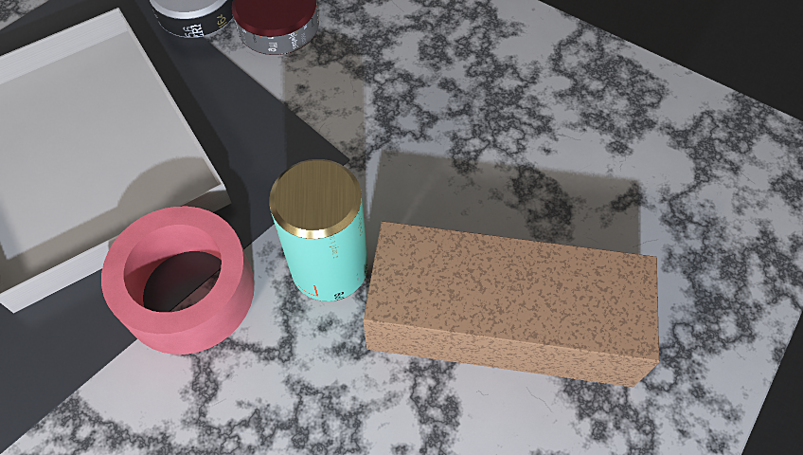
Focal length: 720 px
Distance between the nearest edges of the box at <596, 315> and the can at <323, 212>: 0.4 inches
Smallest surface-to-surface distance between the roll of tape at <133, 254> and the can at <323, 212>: 1.3 inches
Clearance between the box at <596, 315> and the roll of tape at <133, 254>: 4.0 inches
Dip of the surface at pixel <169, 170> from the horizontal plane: 0 degrees
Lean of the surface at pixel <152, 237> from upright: 1 degree
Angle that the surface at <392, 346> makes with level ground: 90 degrees
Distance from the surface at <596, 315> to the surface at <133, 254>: 14.3 inches
